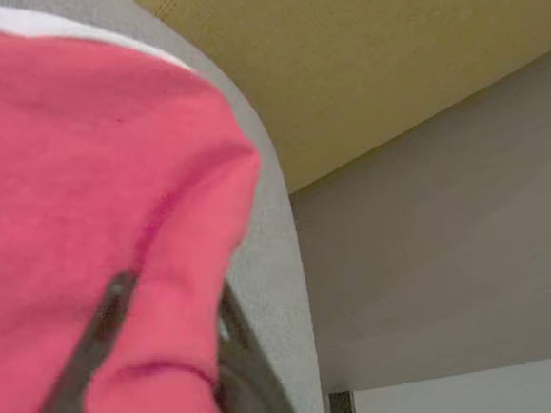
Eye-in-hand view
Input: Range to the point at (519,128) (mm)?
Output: 488 mm
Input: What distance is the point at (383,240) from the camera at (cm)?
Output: 53.4 cm
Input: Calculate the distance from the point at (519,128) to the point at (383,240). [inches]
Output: 6.1 in
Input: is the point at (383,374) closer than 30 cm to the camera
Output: no
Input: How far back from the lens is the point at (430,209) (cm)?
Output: 51.6 cm
